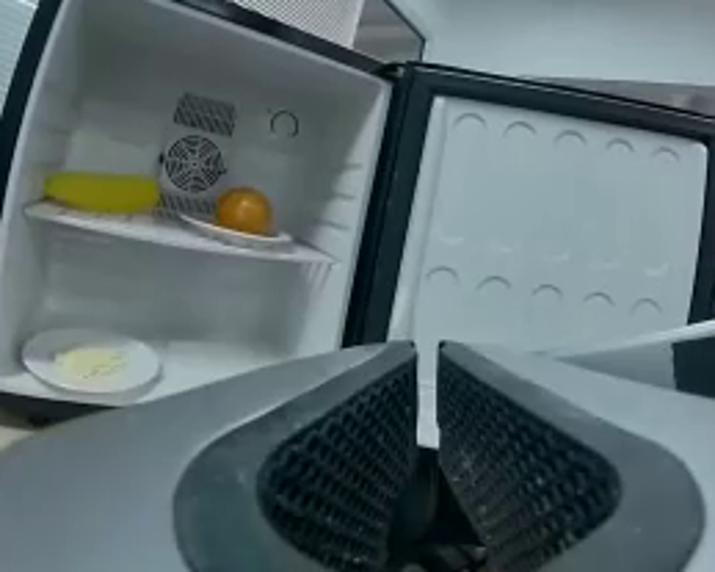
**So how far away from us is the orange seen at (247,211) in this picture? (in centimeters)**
50.3 cm

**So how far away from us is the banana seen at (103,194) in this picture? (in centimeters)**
47.6 cm

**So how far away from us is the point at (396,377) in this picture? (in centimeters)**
10.8 cm

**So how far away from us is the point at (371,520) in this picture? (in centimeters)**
10.2 cm

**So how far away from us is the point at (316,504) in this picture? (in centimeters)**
8.5 cm

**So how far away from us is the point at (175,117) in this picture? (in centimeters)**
54.9 cm

